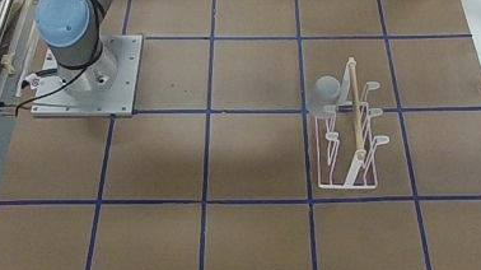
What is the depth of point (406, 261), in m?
0.993
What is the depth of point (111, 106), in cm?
117.6
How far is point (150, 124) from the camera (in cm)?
116.3
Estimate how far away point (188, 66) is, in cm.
125.3
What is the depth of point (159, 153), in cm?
112.2
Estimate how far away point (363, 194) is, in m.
1.068
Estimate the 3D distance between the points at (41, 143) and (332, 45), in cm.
78.9
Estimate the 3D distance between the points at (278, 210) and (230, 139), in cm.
21.3
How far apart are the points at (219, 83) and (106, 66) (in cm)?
28.5
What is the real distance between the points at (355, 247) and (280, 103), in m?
0.399
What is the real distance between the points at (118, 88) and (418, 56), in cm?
79.3
